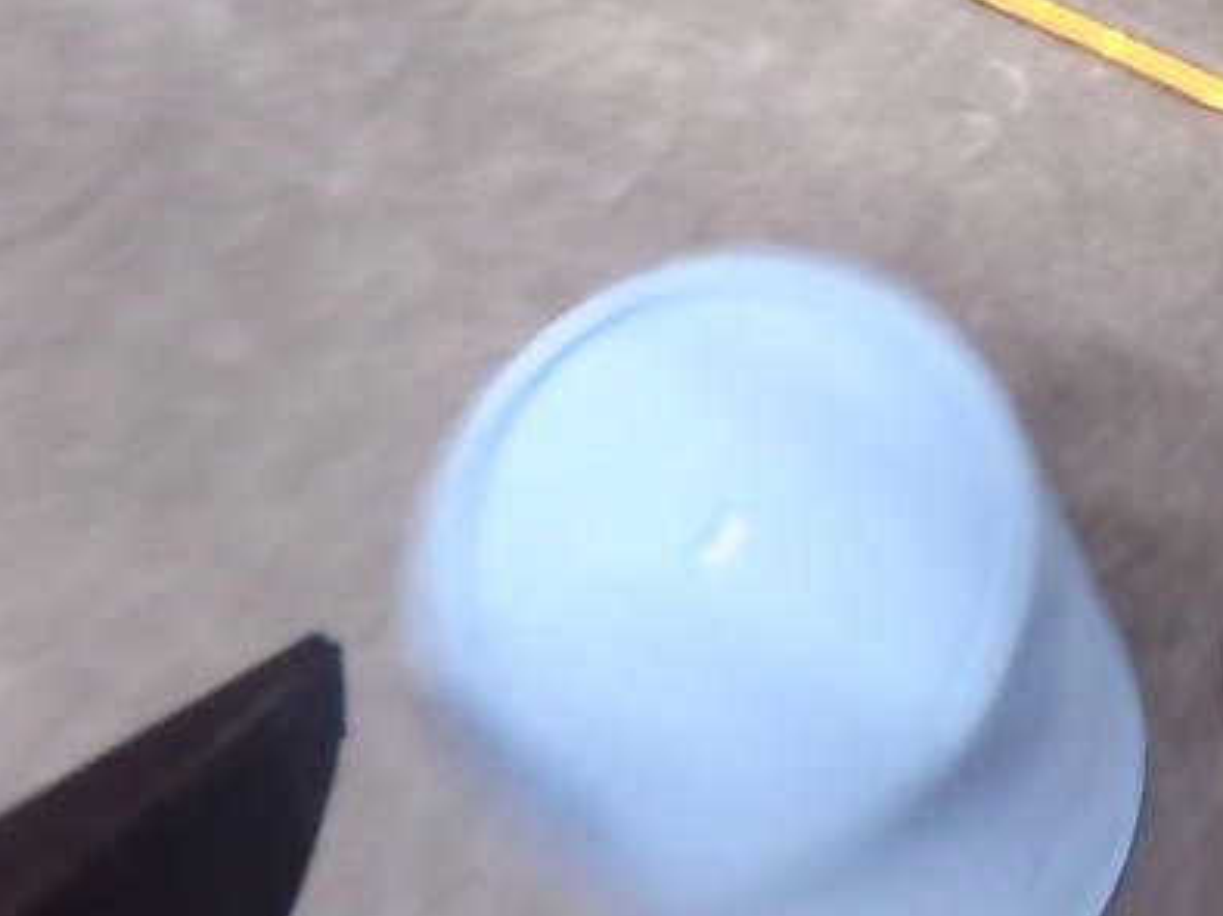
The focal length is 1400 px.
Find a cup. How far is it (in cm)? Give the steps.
Location: (755, 616)
Edge pixels: (581, 868), (1020, 429)
Size in the image = √((1020 − 581)² + (868 − 429)²) = 621 px
Actual size ≈ 5.5 cm
Depth = focal length × actual size / size in the image = 1400 × 5.5 / 621 = 12.4 cm
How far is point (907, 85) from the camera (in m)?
0.271
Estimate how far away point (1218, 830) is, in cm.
20.7
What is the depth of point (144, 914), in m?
0.091
